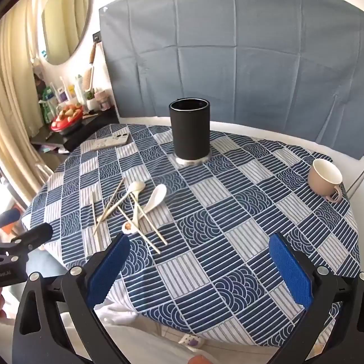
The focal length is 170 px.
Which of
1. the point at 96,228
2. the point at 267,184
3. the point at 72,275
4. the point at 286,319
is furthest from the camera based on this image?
the point at 267,184

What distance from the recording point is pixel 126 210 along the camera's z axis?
0.391 metres

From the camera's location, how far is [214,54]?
453 millimetres

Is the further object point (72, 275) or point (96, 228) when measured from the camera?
point (96, 228)

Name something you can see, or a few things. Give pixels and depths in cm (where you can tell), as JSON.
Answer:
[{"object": "phone", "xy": [111, 141], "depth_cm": 61.9}, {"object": "beige mug", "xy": [325, 178]}, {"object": "black cylindrical holder", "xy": [189, 128], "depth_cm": 41.2}]

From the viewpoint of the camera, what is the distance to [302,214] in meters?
0.326

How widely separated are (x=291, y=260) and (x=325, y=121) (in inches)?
24.79

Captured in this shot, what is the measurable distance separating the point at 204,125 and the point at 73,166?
49.1 cm

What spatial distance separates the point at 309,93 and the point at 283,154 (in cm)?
24.3

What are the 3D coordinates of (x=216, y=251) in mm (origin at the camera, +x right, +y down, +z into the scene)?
(63, 131, 301)

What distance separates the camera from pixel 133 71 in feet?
1.989

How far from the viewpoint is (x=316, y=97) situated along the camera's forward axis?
1.288ft

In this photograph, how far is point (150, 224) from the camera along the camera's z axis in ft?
1.112

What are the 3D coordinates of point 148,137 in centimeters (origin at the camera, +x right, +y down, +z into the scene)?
(-12.7, -16.5, 61.9)

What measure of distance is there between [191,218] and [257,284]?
189mm

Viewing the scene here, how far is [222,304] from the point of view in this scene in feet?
0.749

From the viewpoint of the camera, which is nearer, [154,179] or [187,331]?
[187,331]

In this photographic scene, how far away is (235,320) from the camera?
0.204m
